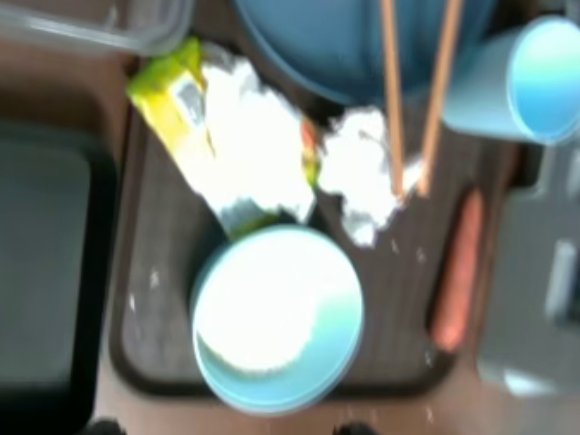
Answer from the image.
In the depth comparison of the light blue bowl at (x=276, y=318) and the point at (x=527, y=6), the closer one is the light blue bowl at (x=276, y=318).
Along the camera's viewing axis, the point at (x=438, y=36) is 41.3 centimetres out.
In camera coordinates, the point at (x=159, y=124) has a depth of 32.5 centimetres.
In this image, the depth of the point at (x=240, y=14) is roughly 32.3 centimetres.
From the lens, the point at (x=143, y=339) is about 35.9 centimetres away.
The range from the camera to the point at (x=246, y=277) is 37.6 centimetres.
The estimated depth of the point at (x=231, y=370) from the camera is 37.6 centimetres.
